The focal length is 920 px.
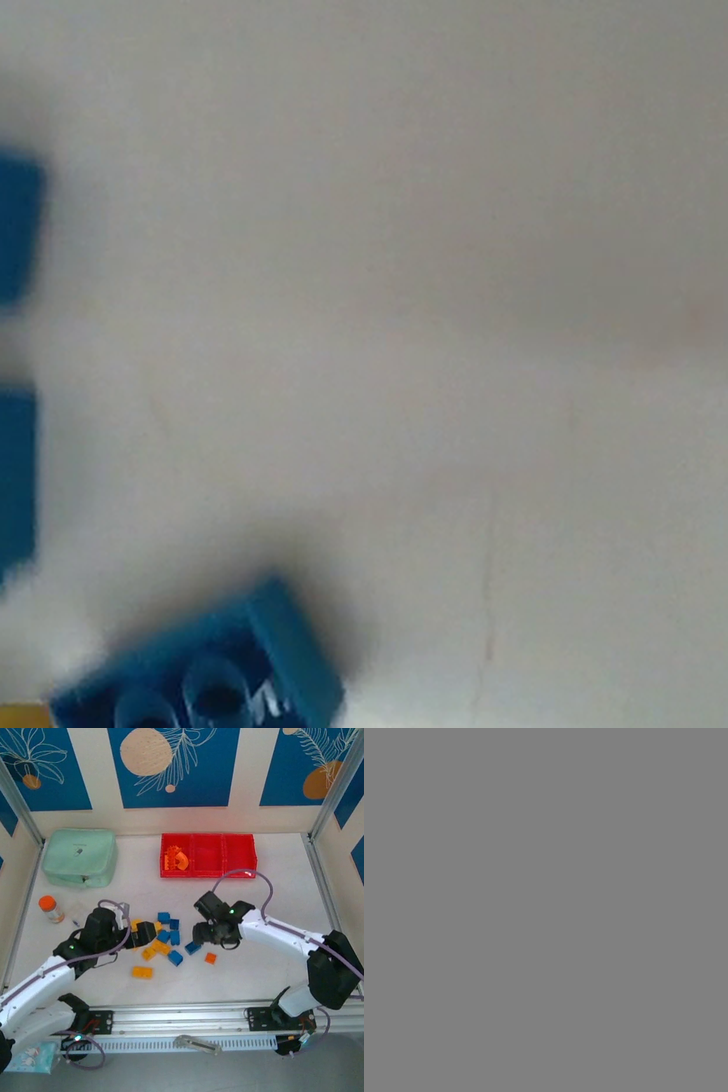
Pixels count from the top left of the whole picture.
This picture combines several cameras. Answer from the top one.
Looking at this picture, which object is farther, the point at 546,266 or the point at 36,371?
the point at 36,371

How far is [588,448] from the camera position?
0.570 feet

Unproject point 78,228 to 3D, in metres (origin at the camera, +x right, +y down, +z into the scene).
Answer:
(-0.058, -0.027, 0.191)

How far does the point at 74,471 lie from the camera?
19.5 centimetres

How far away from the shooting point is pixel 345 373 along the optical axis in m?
0.182

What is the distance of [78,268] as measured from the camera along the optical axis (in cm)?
19.1

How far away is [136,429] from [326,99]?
0.076 m

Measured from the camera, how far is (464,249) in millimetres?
176

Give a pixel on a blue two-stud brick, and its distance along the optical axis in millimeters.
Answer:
(200, 698), 170 millimeters

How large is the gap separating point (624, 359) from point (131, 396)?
9.9 cm

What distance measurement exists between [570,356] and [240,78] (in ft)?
0.273

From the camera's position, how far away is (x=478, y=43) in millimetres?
173

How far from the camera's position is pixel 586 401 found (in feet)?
0.568

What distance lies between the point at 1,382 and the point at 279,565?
70mm

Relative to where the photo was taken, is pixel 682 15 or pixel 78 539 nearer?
pixel 682 15

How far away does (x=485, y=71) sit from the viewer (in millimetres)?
173

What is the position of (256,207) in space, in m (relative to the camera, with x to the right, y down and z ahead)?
(-0.021, -0.030, 0.183)
